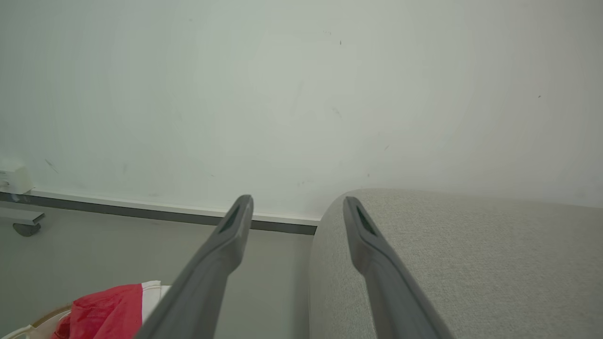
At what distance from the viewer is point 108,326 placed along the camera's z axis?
1.152 feet

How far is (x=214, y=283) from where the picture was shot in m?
0.071

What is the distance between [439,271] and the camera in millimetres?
272

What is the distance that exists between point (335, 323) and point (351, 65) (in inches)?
21.91

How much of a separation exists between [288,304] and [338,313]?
351 millimetres

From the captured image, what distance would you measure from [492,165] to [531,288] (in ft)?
1.886

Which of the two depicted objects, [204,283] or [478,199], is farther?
[478,199]

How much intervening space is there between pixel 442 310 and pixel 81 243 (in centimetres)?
94.1

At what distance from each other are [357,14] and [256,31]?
0.776ft

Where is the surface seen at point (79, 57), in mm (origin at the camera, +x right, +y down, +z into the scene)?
(-574, -343, 563)

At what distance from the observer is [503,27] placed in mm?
502

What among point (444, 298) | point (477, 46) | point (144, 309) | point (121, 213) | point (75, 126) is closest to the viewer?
point (444, 298)

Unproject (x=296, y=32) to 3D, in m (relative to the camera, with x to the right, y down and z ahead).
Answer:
(-0.008, -0.368, 0.532)

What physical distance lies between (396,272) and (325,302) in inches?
11.76

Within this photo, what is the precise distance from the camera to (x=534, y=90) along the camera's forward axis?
0.565 metres

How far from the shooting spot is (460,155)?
0.666 m

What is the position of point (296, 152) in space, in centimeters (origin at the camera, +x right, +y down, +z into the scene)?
(-1.1, -10.8, 68.0)

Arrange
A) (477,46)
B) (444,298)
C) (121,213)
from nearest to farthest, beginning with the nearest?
1. (444,298)
2. (477,46)
3. (121,213)

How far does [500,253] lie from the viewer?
28.8cm

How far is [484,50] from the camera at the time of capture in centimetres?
52.9

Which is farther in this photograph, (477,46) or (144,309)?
(477,46)

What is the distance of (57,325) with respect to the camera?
1.166ft

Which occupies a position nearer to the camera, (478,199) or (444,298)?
(444,298)
